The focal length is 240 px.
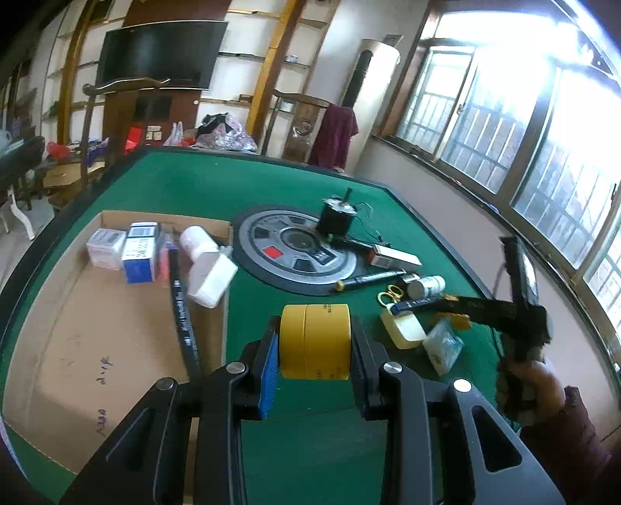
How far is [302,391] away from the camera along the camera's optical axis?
0.192 m

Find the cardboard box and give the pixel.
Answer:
[97,330]

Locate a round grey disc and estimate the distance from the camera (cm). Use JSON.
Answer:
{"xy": [298, 248], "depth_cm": 35.6}

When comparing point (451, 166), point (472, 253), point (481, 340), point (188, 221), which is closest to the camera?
point (188, 221)

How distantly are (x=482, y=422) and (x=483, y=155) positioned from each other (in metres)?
1.696

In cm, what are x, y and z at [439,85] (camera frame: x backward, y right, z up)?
(-135.5, 107.4, 149.6)

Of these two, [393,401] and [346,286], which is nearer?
[393,401]

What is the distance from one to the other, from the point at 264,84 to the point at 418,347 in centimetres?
212.9

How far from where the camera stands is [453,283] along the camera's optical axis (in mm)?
427

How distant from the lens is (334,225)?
39.1cm

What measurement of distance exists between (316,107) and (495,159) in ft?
3.735

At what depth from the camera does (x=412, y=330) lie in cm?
26.4

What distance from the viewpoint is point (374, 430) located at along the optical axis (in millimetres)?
176

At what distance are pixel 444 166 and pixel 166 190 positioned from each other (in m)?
1.608

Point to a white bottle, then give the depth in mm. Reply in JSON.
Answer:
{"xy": [198, 242], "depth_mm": 249}

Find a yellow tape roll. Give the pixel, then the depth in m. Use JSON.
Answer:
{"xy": [315, 341], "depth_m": 0.097}

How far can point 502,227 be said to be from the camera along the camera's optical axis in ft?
2.987

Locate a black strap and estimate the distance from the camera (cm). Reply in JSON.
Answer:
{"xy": [182, 310], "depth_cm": 17.8}

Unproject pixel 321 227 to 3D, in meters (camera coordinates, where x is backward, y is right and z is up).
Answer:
(-0.404, 0.019, 0.062)

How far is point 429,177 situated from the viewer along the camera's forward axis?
53.66 inches

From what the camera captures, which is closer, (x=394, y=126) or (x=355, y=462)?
(x=355, y=462)

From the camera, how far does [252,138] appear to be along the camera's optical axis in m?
1.845
